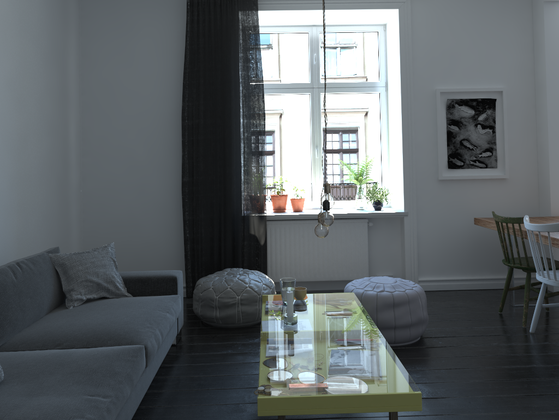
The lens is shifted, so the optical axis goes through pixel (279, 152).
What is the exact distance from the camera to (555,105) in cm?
456

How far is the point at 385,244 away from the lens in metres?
4.79

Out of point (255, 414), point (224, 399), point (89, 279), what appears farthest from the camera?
point (89, 279)

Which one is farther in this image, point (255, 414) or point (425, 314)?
point (425, 314)

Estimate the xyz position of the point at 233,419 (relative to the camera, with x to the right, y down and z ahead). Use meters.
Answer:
(-0.22, 1.31, 2.36)

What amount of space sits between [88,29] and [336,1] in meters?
2.43

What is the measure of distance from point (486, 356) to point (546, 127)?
2.48 m

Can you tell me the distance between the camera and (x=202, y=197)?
4.49 metres

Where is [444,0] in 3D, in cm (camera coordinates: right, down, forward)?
(164, -151, 476)

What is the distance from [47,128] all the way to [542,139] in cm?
450

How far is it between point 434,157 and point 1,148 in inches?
146

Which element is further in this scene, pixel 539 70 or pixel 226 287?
pixel 539 70

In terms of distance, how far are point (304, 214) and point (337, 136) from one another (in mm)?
1008

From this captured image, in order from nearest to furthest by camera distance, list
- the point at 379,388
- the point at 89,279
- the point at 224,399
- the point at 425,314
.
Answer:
the point at 224,399 < the point at 89,279 < the point at 425,314 < the point at 379,388

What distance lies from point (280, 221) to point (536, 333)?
2.30 meters

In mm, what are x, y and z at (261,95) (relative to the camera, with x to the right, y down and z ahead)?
(-169, -543, 4578)

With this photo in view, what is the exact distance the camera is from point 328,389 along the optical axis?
910 centimetres

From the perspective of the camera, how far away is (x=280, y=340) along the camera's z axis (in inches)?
381

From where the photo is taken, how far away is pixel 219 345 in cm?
334

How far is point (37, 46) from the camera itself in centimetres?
381

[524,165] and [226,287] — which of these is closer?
[226,287]

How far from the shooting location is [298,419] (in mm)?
2351

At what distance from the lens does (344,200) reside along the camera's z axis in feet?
16.9
